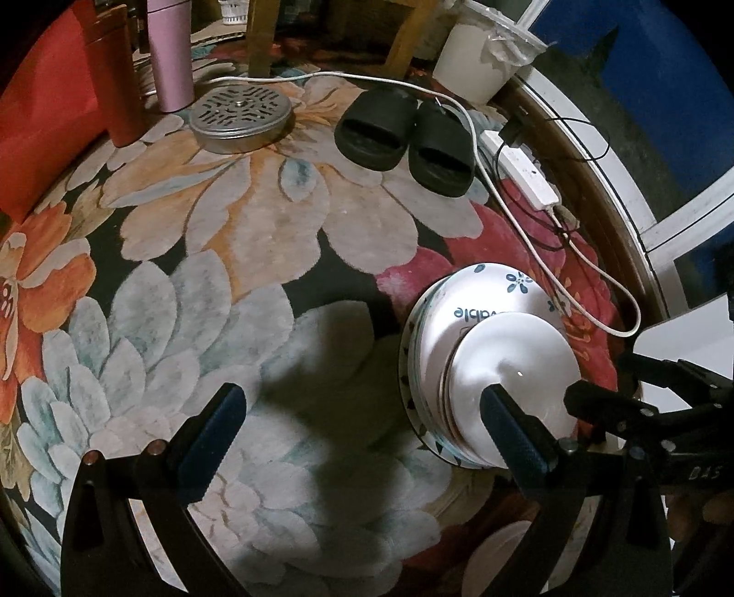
Is distance camera to the point at [216, 425] smaller than 2 inches? no
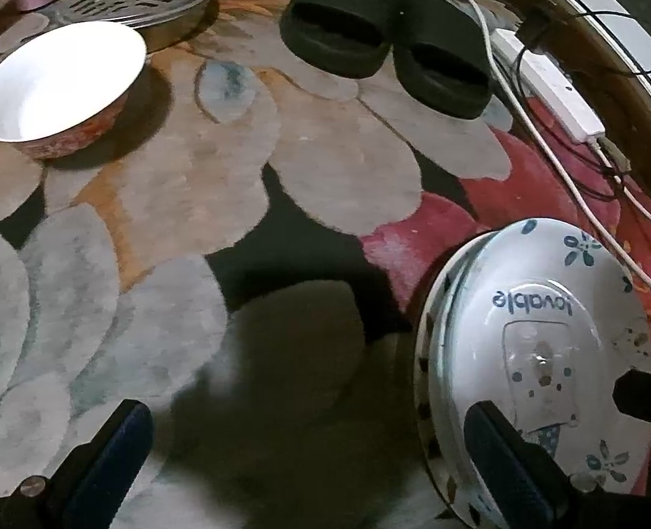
Is distance camera to the point at [133, 219] smaller than 20 inches? yes
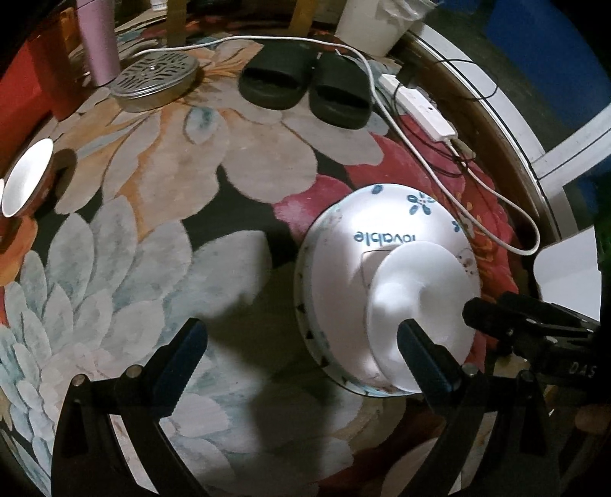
Is distance camera to the point at [230, 369] smaller than 10 inches? yes
